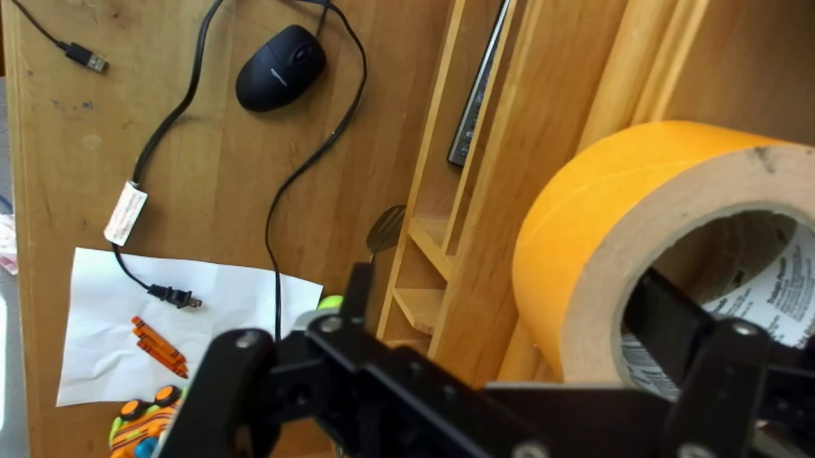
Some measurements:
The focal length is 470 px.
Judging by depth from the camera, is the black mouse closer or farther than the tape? farther
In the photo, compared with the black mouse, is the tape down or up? down
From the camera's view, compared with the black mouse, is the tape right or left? right
